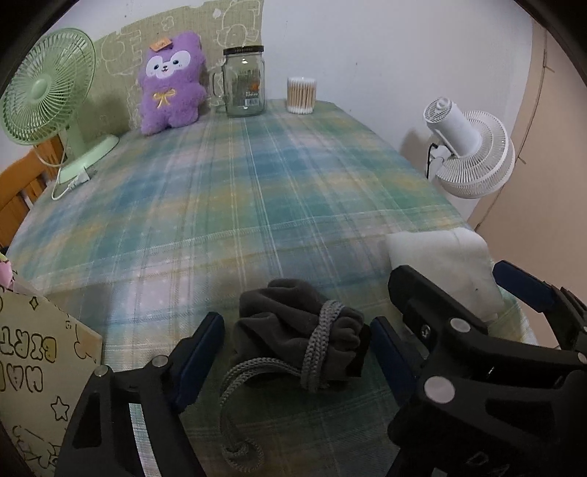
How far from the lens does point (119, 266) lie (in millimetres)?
141

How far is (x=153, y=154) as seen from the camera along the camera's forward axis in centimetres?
26.3

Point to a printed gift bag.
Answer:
[33, 367]

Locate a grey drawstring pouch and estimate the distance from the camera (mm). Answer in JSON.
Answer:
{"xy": [293, 341], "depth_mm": 85}

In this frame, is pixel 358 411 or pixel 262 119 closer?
pixel 358 411

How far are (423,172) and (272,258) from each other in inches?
31.50

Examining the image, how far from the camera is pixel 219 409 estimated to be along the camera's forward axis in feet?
0.299

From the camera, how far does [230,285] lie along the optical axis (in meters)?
0.137

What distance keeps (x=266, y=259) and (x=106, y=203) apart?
22.0 cm

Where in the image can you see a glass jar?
(243, 86)

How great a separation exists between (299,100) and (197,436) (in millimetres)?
476

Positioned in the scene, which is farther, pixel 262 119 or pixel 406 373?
pixel 262 119

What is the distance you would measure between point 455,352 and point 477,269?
10.8 centimetres

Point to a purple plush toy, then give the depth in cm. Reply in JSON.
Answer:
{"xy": [170, 83], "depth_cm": 26.7}

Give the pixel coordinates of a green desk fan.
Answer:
[48,98]

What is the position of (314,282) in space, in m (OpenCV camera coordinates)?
(0.011, 0.016, 0.141)

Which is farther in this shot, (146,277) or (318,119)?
(318,119)

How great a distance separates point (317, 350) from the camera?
0.081 meters

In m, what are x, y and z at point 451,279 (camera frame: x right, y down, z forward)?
(0.097, 0.014, 0.117)

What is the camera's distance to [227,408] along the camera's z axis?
0.092m

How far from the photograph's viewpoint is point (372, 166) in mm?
242

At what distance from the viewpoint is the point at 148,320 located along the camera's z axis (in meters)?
0.117
